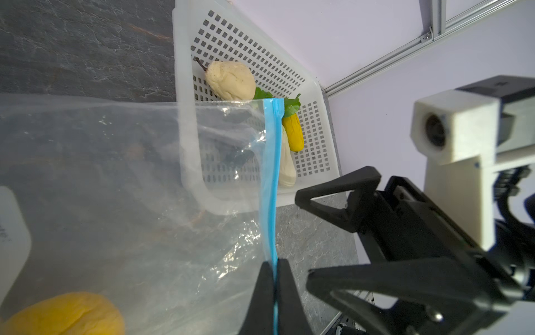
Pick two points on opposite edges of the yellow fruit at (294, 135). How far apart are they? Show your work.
True size: about 7.8 cm
Endpoints: (289, 116), (299, 150)
Size in pixels = sqrt((299 - 289)^2 + (150 - 116)^2) = 35 px
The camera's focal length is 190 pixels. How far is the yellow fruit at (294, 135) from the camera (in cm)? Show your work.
Distance from the camera = focal length * true size / size in pixels = 190 * 7.8 / 35 = 42.3 cm
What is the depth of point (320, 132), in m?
0.45
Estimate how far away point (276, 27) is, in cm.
54.7
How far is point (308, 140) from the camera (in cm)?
46.1
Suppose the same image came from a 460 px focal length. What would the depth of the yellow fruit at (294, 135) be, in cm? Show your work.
Distance from the camera = focal length * true size / size in pixels = 460 * 7.8 / 35 = 102.5 cm
